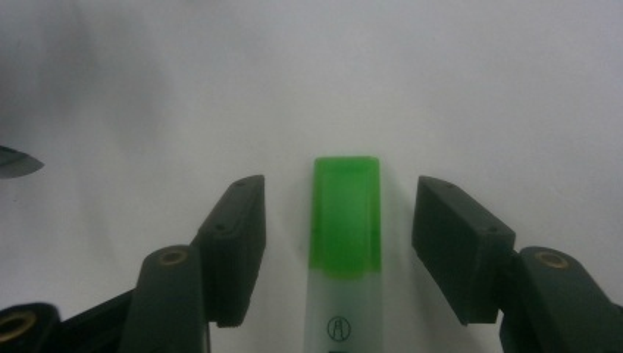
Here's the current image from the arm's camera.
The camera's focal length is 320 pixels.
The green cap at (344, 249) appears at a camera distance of 109 millimeters.
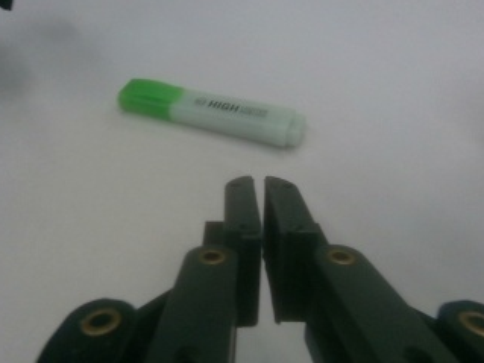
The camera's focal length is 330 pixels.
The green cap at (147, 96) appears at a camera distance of 216 millimeters.
